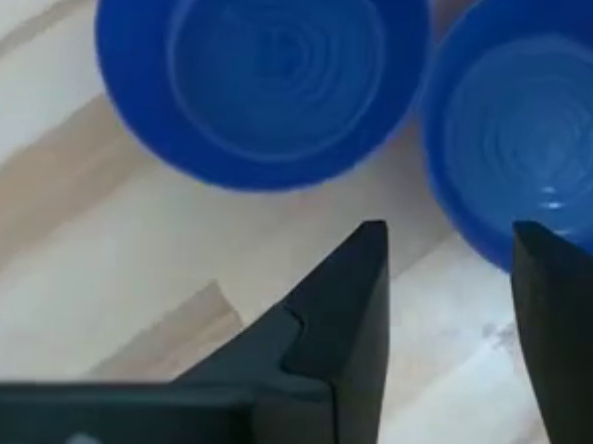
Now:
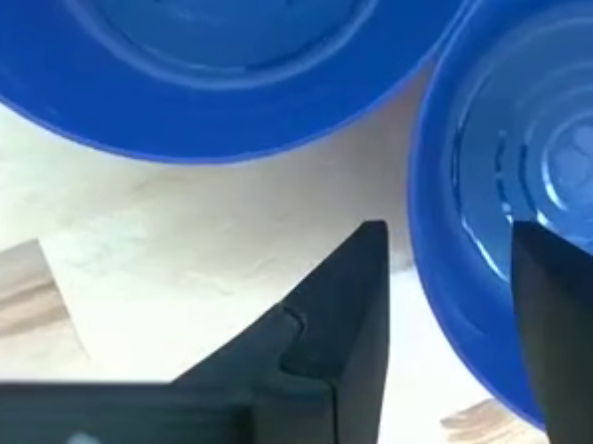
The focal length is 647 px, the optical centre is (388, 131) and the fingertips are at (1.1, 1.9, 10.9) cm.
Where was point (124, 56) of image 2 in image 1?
[236, 151]
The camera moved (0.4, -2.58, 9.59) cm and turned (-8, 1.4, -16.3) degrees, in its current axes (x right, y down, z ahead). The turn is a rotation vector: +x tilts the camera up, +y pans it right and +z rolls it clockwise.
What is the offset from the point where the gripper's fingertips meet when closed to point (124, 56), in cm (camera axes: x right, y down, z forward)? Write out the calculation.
Same point in image 1: (236, 151)
Lens distortion: small
With the camera's turn undone = (236, 151) rotated by (8, -1.4, 16.3) degrees = (231, 15)
Shift in x = 231 - 124 = 107 px
Pixels from centre = 231 - 388 = -157 px
Depth = (focal length * move right - pixels from centre * move ahead) / shift = (647 * 0.4 - (-157) * 9.59) / 107 = (258.8 - (-1505.63)) / 107 = 1764.43 / 107 = 16.5 cm
Right of the camera = (x - centre x) * depth / focal length = (124 - 388) * 16.5 / 647 = -6.7 cm
Down from the camera = (y - centre y) * depth / focal length = (56 - 131) * 16.5 / 647 = -1.9 cm
From the fingertips = (right, down, depth) - fingertips = (-6.7, -1.9, 16.5) - (1.1, 1.9, 10.9) = (-7.8, -3.8, 5.6) cm
Is that point where the fingertips would close? no
